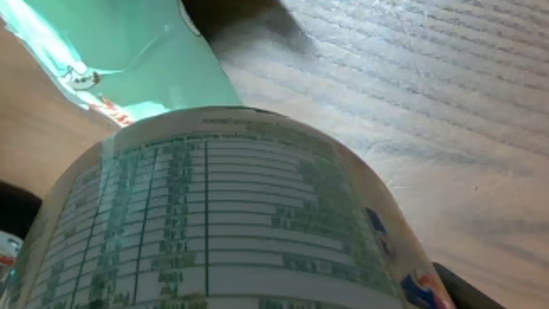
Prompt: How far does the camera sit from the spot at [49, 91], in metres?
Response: 0.238 m.

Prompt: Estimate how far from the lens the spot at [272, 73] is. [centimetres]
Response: Its depth is about 18.5 cm.

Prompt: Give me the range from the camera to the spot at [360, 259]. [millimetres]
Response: The spot at [360, 259] sits about 70 mm away.

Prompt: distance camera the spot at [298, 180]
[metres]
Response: Looks like 0.078 m.

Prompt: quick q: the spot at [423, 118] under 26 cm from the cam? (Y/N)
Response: Y

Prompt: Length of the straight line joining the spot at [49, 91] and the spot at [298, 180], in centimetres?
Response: It comes to 19.5 cm.

